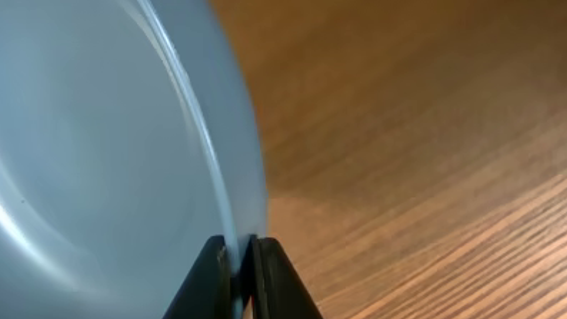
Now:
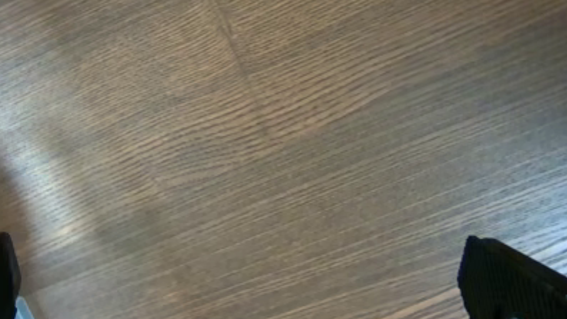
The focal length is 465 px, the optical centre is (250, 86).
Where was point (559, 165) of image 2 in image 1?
[447, 175]
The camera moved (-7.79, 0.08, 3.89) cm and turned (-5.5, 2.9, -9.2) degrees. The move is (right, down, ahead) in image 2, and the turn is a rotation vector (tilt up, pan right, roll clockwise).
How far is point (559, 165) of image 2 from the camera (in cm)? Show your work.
In image 1: (447, 175)
Lens distortion: small
Without the rotation = (447, 175) rotated by (5.5, -2.9, 9.2) degrees = (404, 156)
Disparity in x = 404 - 559 = -155 px
Pixels from centre = 404 - 250 = 154 px
Depth = (focal length * move right - pixels from centre * move ahead) / disparity = (465 * (-7.79) - 154 * 3.89) / (-155) = (-3622.35 - 599.06) / (-155) = -4221.41 / (-155) = 27.2 cm
